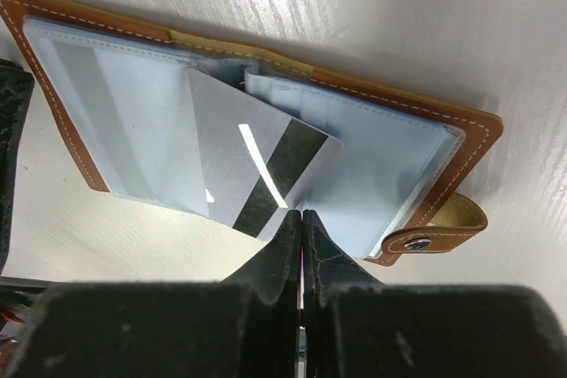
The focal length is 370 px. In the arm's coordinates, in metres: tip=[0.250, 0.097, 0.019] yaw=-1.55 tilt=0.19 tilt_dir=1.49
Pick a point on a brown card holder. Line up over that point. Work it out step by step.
Brown card holder: at (448, 220)
Spot straight below the gripper: (306, 196)
Offset right in the picture: about 0.060 m
Offset up in the picture: about -0.004 m
Picture right, in the arm's axes = (cos(yaw), sin(yaw)) = (cos(-1.55), sin(-1.55)) = (0.021, -1.000)
Picture up, in the arm's axes = (-sin(yaw), cos(yaw)) = (1.000, 0.021)
Move = offset right * picture right + offset up * picture up = 0.060 * (0.021, -1.000) + (-0.004) * (1.000, 0.021) = (-0.003, -0.060) m
Target = tip + move = (0.250, 0.097) + (-0.003, -0.060) = (0.247, 0.037) m
Distance to move = sqrt((-0.003)^2 + (-0.060)^2) = 0.060 m
Lined up already (within 0.02 m)? 0.060 >= 0.02, so no
